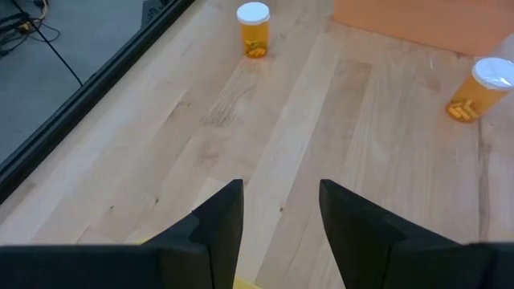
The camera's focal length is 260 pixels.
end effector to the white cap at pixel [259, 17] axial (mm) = 291
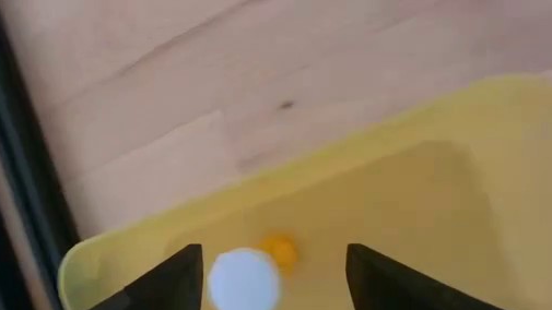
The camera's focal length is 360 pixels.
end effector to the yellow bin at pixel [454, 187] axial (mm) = 60
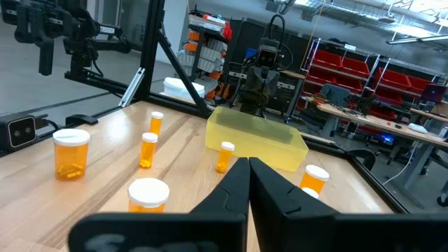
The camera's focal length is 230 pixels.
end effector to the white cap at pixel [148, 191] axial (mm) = 118
